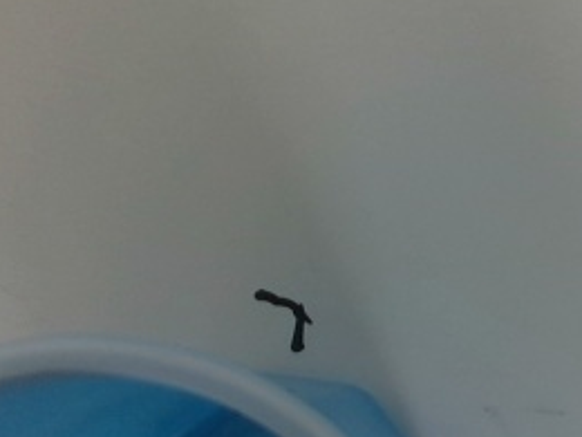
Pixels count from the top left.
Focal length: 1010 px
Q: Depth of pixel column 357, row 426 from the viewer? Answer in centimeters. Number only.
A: 17
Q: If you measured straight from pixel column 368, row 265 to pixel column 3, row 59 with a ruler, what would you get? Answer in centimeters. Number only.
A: 7
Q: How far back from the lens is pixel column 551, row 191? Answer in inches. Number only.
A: 7
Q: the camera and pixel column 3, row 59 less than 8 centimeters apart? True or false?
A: False.
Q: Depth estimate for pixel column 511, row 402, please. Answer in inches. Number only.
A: 7
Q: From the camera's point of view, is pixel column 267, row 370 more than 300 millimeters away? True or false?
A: False.
